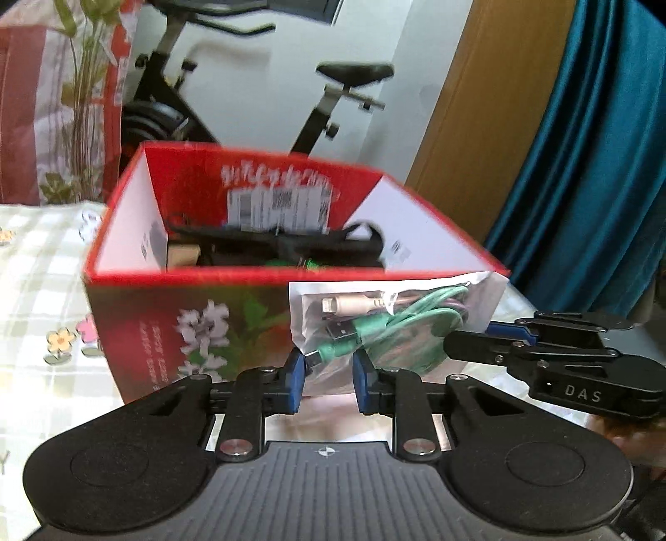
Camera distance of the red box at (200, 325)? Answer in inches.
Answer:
5.9
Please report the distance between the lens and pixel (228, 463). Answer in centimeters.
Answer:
5.4
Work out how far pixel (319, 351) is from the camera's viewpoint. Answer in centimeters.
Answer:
14.8
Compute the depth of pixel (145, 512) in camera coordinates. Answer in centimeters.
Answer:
3.5
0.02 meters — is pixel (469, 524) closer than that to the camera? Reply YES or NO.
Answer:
NO
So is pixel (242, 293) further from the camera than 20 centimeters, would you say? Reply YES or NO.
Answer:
NO
